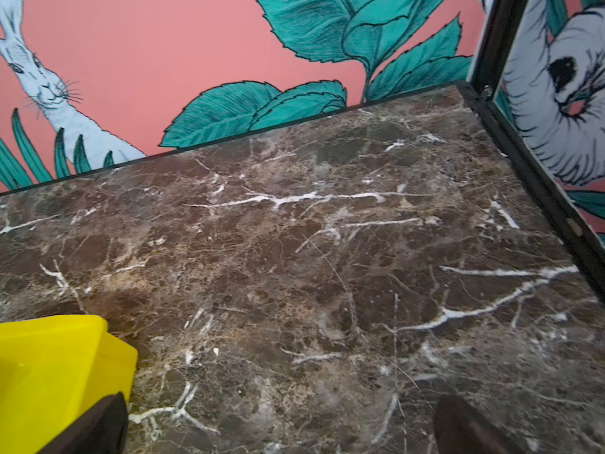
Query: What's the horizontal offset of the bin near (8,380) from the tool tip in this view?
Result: Something like 29.4 centimeters to the left.
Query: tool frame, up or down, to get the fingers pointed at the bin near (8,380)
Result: You'd move down.
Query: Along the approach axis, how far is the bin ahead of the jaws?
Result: Roughly 17.6 centimeters.
